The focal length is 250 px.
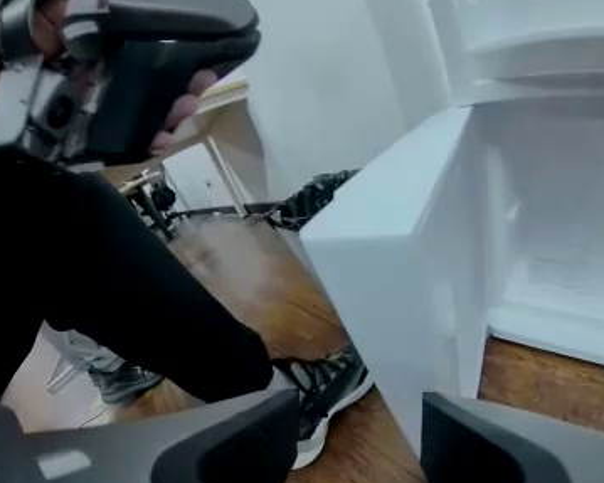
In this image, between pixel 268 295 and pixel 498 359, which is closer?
pixel 498 359

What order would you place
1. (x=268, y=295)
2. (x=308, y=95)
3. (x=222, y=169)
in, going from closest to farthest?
(x=308, y=95)
(x=268, y=295)
(x=222, y=169)

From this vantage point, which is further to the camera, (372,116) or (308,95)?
(308,95)

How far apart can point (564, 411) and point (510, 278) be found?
0.785 feet

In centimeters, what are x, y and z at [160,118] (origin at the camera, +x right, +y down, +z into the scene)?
(-9.1, -7.7, 15.2)

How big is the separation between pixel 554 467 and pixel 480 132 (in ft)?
1.034

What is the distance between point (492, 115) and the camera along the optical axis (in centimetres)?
22.1

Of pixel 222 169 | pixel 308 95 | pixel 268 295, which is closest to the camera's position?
pixel 308 95

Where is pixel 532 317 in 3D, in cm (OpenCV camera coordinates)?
(37.7, 12.0, 29.7)

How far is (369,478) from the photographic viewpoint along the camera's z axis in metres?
0.278

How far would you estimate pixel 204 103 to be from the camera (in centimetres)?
115.6

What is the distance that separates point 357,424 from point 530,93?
1.706 ft

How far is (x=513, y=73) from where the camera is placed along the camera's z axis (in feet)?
0.530

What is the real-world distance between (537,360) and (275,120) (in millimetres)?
914

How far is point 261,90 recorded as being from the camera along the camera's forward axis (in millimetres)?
770

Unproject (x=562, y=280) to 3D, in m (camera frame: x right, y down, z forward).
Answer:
(0.434, 0.054, 0.283)

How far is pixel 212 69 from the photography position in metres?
0.150

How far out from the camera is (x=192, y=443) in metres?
0.052

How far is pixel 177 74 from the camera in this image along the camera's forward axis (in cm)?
14.2

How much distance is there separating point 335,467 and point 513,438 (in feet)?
1.396

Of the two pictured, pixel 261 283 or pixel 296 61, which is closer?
pixel 296 61

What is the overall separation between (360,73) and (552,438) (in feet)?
2.000

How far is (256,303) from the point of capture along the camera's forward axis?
2.980 feet
